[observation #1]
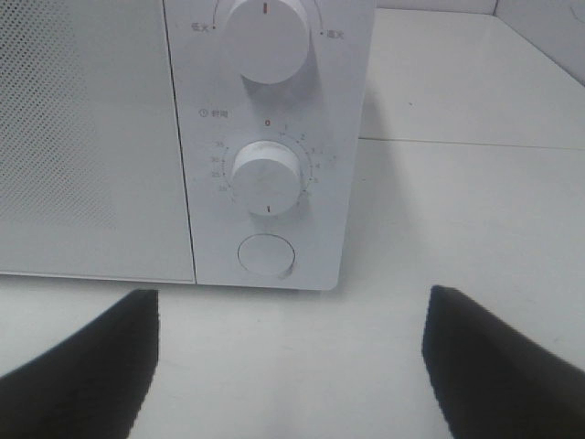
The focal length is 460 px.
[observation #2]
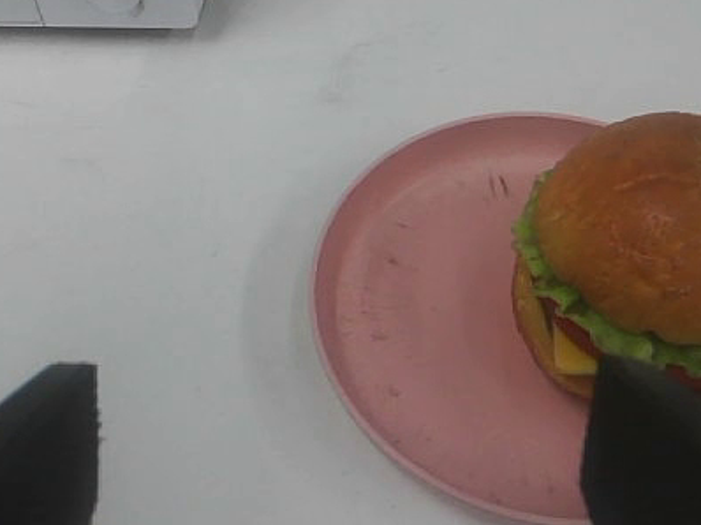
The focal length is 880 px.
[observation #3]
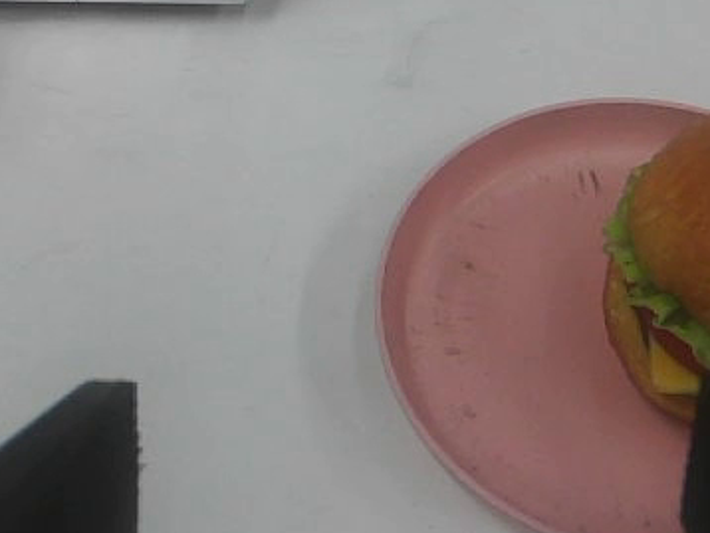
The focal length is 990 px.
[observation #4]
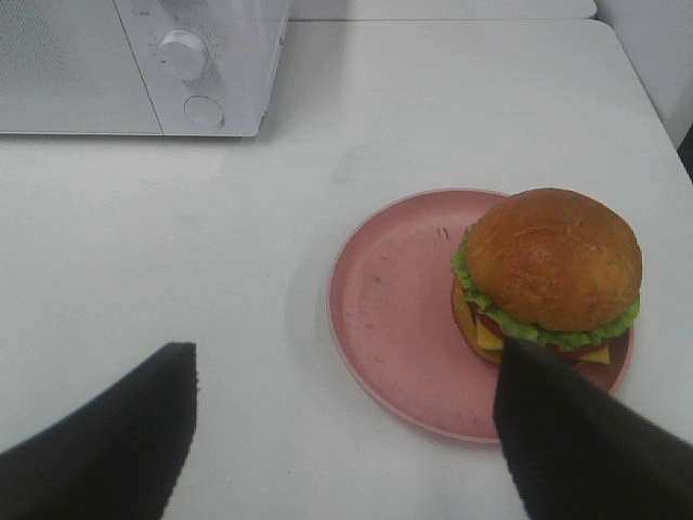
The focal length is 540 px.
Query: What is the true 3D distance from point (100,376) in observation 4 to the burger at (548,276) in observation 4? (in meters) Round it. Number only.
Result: 0.31
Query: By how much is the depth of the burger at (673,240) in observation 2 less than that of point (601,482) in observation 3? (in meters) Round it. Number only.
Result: 0.05
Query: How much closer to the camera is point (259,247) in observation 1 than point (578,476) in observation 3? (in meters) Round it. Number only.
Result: 0.09
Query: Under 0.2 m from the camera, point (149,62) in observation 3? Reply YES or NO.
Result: NO
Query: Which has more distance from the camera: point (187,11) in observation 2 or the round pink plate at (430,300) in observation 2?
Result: point (187,11) in observation 2
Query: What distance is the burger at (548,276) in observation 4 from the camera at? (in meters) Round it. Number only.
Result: 0.31
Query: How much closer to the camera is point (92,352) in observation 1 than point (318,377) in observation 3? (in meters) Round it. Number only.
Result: 0.32
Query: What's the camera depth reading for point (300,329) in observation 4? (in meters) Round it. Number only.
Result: 0.40
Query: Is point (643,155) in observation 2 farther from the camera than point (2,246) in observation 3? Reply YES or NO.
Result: NO
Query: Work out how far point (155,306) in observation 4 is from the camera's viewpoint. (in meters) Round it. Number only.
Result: 0.42
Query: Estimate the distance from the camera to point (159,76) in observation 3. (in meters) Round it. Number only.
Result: 0.51
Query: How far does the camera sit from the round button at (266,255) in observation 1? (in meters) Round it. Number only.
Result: 0.28
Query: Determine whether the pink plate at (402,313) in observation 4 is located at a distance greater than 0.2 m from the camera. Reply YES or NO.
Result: YES
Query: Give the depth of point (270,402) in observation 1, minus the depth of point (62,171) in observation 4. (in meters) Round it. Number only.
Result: -0.26
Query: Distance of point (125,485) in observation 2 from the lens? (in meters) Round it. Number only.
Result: 0.37
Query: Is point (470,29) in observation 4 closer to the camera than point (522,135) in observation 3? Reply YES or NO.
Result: NO
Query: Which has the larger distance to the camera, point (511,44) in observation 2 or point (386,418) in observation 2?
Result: point (511,44) in observation 2
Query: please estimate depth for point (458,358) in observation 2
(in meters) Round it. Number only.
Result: 0.39
